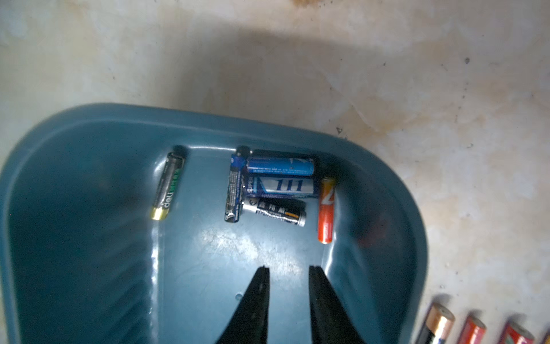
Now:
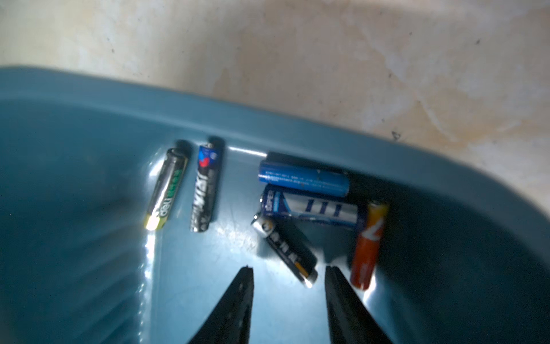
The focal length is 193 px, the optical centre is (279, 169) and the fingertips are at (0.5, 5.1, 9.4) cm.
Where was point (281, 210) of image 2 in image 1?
[259, 190]
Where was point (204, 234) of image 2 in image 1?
[201, 219]
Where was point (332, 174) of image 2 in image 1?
[301, 161]
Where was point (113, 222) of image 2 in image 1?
[124, 216]
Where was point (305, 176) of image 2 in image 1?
[281, 165]
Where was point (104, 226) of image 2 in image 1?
[120, 218]
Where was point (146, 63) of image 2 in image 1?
[143, 86]
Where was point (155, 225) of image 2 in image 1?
[159, 216]
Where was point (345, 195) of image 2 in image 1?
[311, 175]
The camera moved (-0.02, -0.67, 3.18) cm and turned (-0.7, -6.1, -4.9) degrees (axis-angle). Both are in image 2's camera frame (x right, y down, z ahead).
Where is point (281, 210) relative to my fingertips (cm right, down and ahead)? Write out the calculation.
Same point in image 1: (259, 190)
Lens distortion: small
Corrected for the turn = (259, 190) rotated by (0.7, 6.1, 4.9) degrees = (278, 187)
Shift in y = 187 − 210 = -23 px
Pixels from centre = 187 − 169 = 18 px
Depth = (focal length × move down − pixels from centre × move ahead) / shift = (193 × (-0.67) − 18 × 3.18) / (-23) = (-129.31 − 57.24) / (-23) = -186.55 / (-23) = 8.1 cm
Right of the camera = (x − centre x) × depth / focal length = (281 − 279) × 8.1 / 193 = 0.1 cm
Down from the camera = (y − centre y) × depth / focal length = (210 − 169) × 8.1 / 193 = 1.7 cm
From the fingertips = (right, down, depth) − fingertips = (0.1, 1.7, 8.1) − (0.5, 5.1, 9.4) = (-0.4, -3.4, -1.3) cm
Would closing now pinch that exact spot? no
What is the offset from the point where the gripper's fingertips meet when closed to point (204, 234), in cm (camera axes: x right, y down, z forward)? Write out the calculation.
Same point in image 1: (201, 219)
Lens distortion: small
Corrected for the turn = (201, 219) rotated by (0.7, 6.1, 4.9) degrees = (220, 209)
Shift in y = 209 − 234 = -25 px
Pixels from centre = 209 − 169 = 40 px
Depth = (focal length × move down − pixels from centre × move ahead) / shift = (193 × (-0.67) − 40 × 3.18) / (-25) = (-129.31 − 127.2) / (-25) = -256.51 / (-25) = 10.3 cm
Right of the camera ≈ -4.0 cm
Down from the camera ≈ 3.2 cm
From the fingertips = (right, down, depth) − fingertips = (-4.0, 3.2, 10.3) − (0.5, 5.1, 9.4) = (-4.5, -1.9, 0.9) cm
Would closing now pinch that exact spot? maybe
